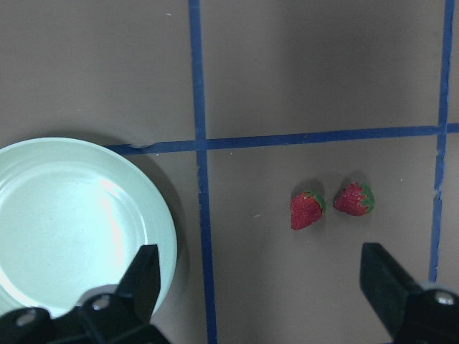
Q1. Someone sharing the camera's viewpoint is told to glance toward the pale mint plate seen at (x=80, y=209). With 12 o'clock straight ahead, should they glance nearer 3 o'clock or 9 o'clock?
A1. 9 o'clock

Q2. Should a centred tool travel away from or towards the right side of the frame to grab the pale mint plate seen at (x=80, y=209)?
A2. Away from

